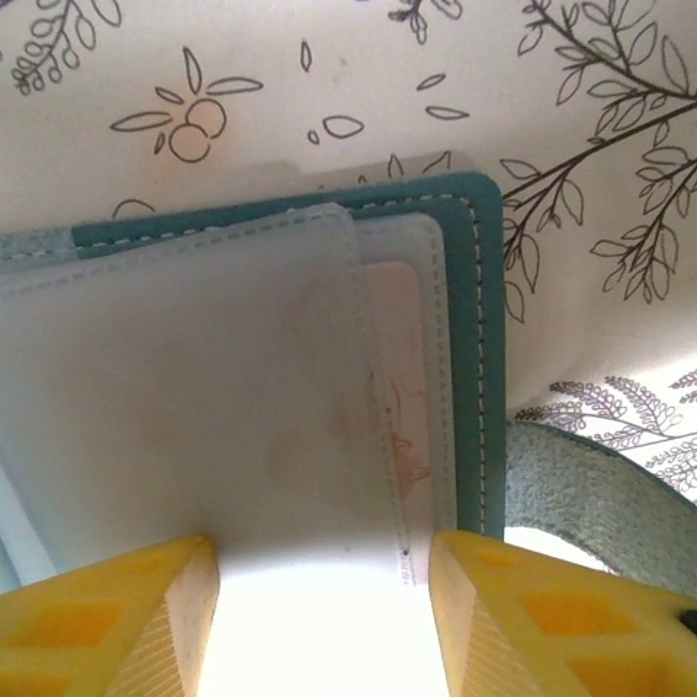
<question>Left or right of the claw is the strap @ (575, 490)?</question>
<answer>right</answer>
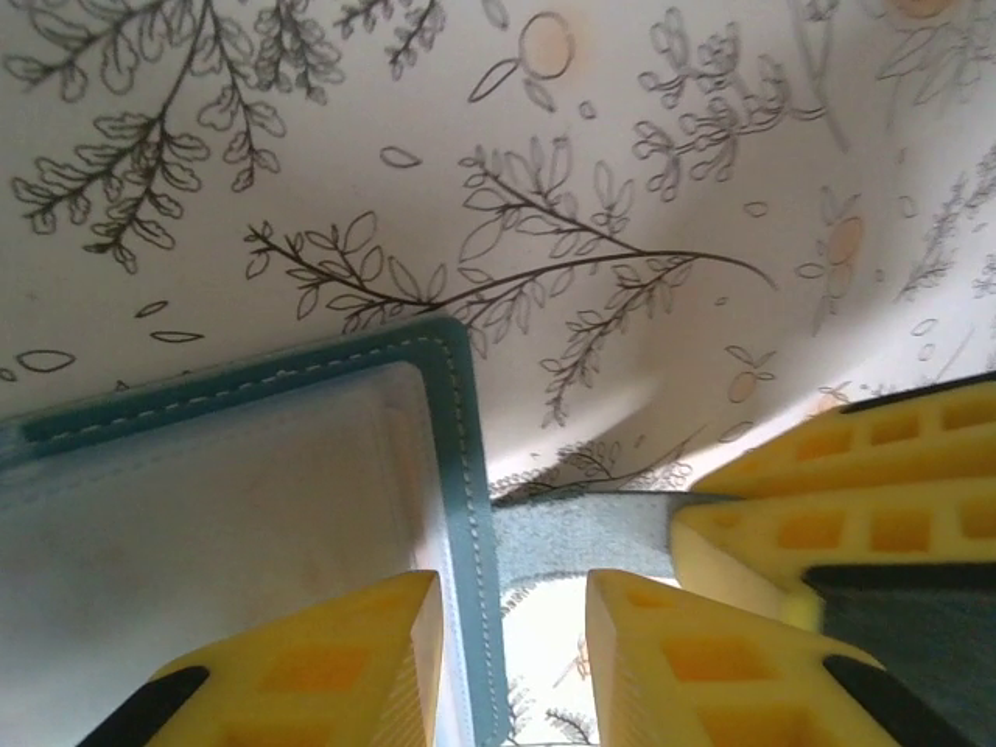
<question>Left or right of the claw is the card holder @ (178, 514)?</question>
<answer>left</answer>
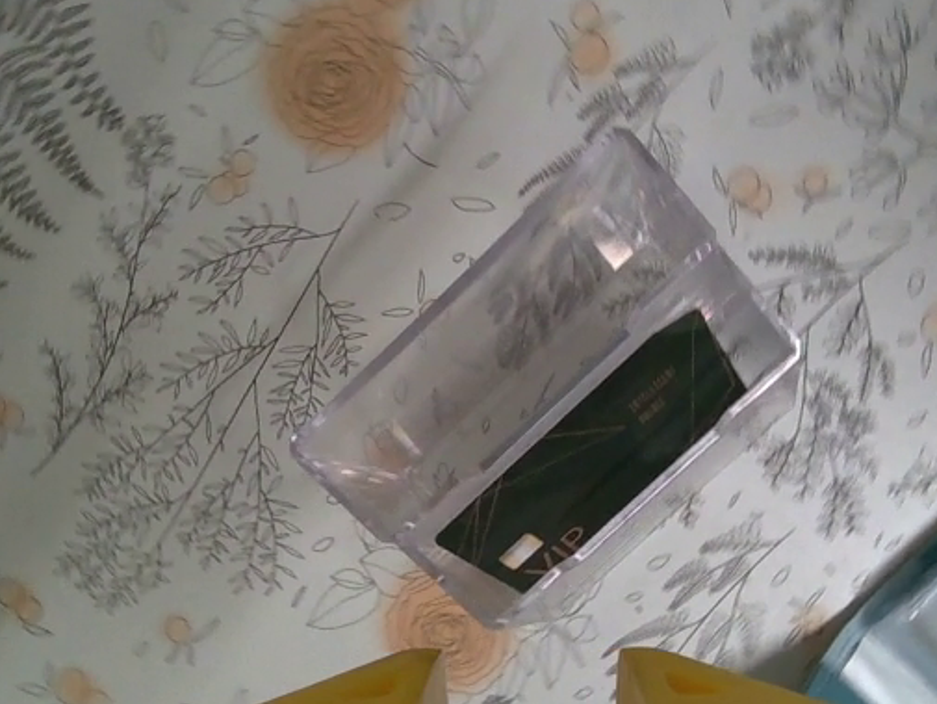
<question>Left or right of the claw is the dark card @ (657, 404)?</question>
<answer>right</answer>
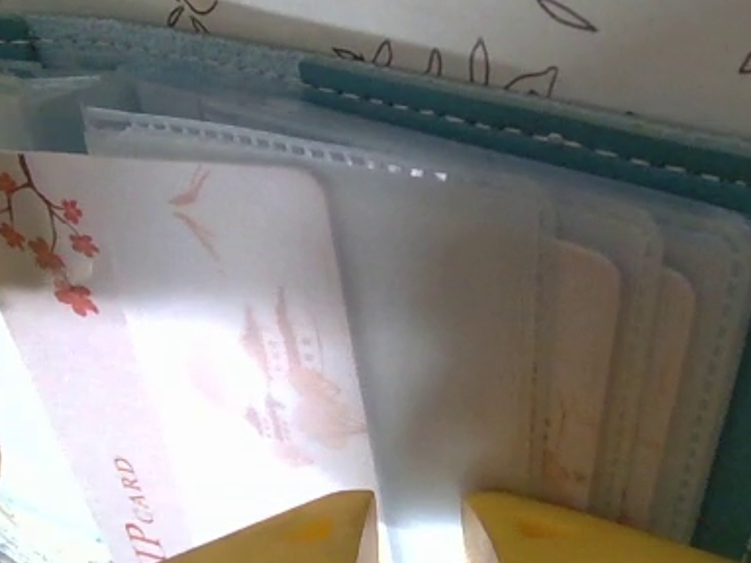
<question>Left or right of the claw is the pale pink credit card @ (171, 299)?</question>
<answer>left</answer>
